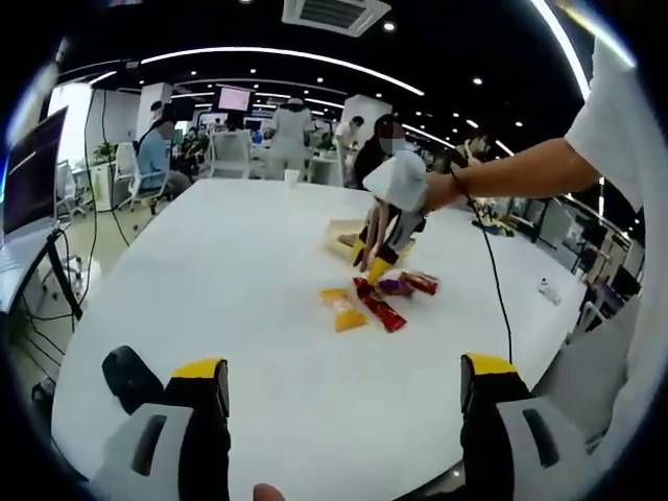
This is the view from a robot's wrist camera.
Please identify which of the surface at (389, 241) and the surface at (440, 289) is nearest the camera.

The surface at (389, 241)

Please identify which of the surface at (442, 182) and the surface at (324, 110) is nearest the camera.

The surface at (442, 182)

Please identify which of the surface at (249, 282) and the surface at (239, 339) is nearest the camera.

The surface at (239, 339)

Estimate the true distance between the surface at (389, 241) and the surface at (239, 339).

0.251 meters

